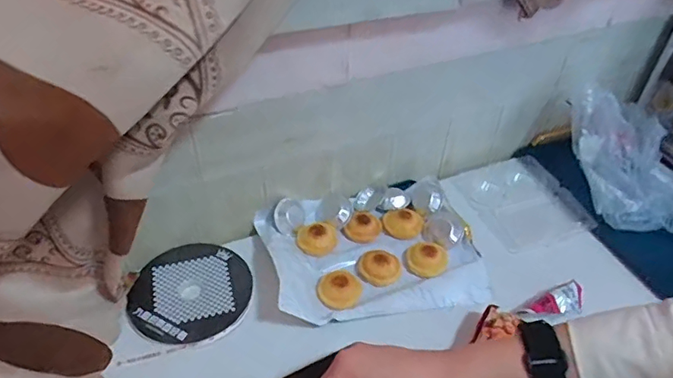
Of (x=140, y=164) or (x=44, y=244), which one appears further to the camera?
(x=44, y=244)

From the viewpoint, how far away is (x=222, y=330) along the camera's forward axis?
2.342ft

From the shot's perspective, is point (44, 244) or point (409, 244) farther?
point (409, 244)

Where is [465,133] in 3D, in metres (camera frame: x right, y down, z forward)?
(0.248, -0.108, 0.973)

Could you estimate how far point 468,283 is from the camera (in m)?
0.79

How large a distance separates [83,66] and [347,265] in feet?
1.62

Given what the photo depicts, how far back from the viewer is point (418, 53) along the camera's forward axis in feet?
2.59

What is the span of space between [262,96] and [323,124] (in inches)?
5.05

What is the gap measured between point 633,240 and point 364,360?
66.4cm

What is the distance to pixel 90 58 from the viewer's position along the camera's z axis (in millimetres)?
469

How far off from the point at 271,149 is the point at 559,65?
55.8cm

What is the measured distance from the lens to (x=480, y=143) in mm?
1027

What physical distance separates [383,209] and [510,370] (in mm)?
537

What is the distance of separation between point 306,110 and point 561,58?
49.2 centimetres

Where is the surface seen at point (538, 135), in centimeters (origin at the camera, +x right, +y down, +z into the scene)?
(41.4, -10.9, 103.2)

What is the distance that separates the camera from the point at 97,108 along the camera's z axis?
48.2cm

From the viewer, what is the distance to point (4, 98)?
0.45 meters

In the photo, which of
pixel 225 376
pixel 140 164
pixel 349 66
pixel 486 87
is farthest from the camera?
pixel 486 87

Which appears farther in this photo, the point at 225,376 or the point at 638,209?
the point at 638,209

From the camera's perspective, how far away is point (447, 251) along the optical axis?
0.82 metres

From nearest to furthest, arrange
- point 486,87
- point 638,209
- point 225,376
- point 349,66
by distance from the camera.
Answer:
point 225,376 → point 349,66 → point 638,209 → point 486,87

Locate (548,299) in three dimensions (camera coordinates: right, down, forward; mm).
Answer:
(307, 160, 733)

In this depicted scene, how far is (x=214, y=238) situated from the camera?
2.710 ft
